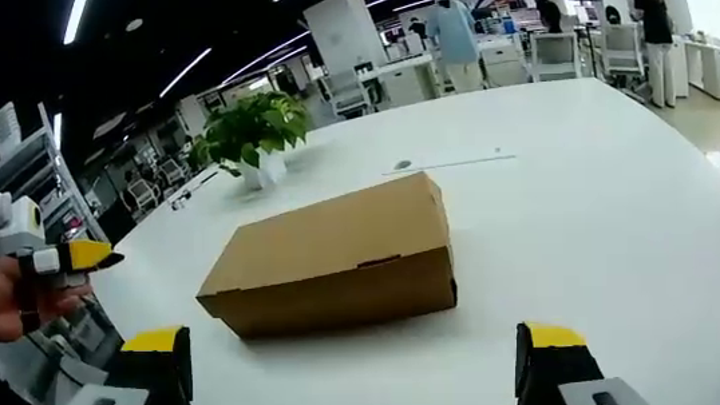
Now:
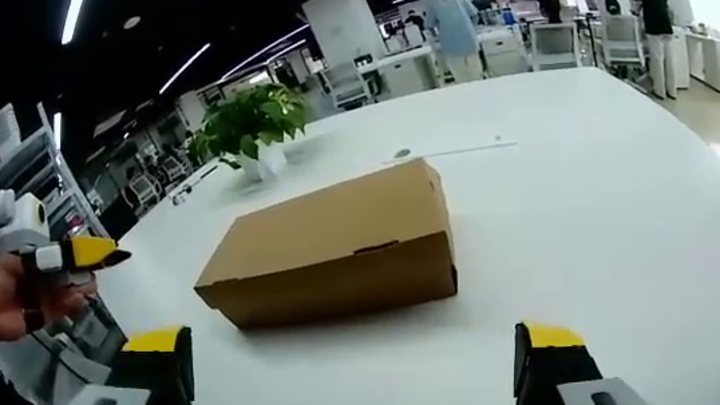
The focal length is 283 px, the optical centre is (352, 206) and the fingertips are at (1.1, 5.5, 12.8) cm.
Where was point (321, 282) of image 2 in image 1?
[323, 294]
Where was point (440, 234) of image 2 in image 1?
[442, 249]
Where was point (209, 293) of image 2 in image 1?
[211, 302]
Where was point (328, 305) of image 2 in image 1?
[330, 316]
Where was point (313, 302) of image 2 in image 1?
[315, 313]
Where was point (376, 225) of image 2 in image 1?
[378, 238]
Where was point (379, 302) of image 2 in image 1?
[380, 314]
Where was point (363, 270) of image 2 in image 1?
[365, 283]
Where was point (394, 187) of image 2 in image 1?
[395, 201]
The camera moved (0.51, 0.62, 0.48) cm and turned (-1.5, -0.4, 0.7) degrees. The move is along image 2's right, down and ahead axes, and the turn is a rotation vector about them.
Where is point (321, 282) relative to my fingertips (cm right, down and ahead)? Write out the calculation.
In image 1: (323, 294)
Lens distortion: small
With the camera's turn undone = (323, 294) rotated by (1.5, 0.4, -0.7) degrees = (326, 286)
Parallax in x = 326 - 321 = 5 px, too small to triangulate
Estimated depth: about 26.8 cm
Right of the camera: about -3.0 cm
Down from the camera: about 7.4 cm
From the fingertips = (right, down, depth) - fingertips = (-3.0, 7.4, 26.8) - (1.1, 5.5, 12.8) = (-4.1, 1.9, 14.0) cm
Is that point where the fingertips would close? no
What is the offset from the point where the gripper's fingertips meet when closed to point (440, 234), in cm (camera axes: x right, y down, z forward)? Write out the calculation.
In image 1: (442, 249)
Lens distortion: small
With the camera's turn undone = (442, 249) rotated by (1.5, 0.4, -0.7) degrees = (444, 240)
Parallax in y = 240 - 234 = 6 px, too small to triangulate
Estimated depth: about 22.4 cm
Right of the camera: about 7.3 cm
Down from the camera: about 2.3 cm
From the fingertips = (right, down, depth) - fingertips = (7.3, 2.3, 22.4) - (1.1, 5.5, 12.8) = (6.2, -3.2, 9.6) cm
Is that point where the fingertips would close? no
